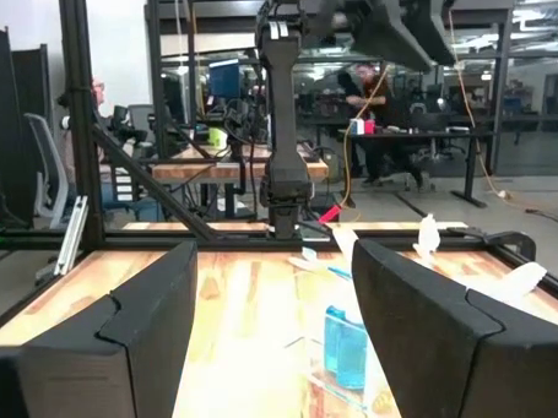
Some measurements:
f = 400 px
[request] Left or right: which way must the jaws travel to line up with the blue bottle seen at <336, 314>?
[reply] right
[request] What's the forward offset of the blue bottle seen at <336, 314> from the fingertips along the tool axis? [meters]
[reply] 0.224
[request] From the gripper's perspective, how far above or below its aim is the blue bottle seen at <336, 314>? [meters] Count down as positive.
[reply] 0.186
